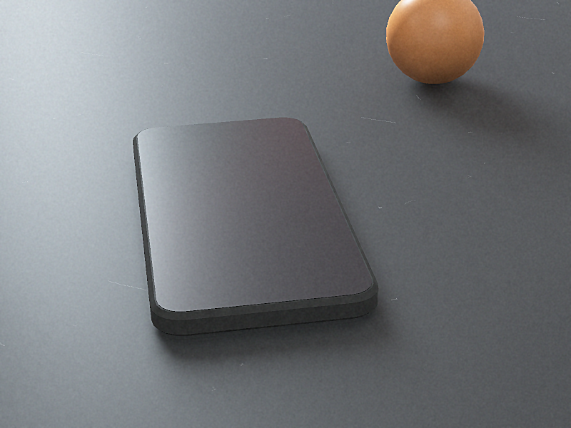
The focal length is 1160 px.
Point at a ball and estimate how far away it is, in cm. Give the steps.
Pixel: (435, 38)
Opposite edges: (387, 42), (483, 42)
Apparent size = 483 − 387 = 96 px
Real size ≈ 4.1 cm
Depth = focal length × real size / apparent size = 1160 × 4.1 / 96 = 49.5 cm
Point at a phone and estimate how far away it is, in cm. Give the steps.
Pixel: (245, 230)
Opposite edges: (142, 234), (345, 213)
Apparent size = √((345 − 142)² + (234 − 213)²) = 204 px
Real size ≈ 6.8 cm
Depth = focal length × real size / apparent size = 1160 × 6.8 / 204 = 38.7 cm
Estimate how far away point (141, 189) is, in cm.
41.0
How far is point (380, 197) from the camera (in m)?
0.42
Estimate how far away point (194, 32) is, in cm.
58.8
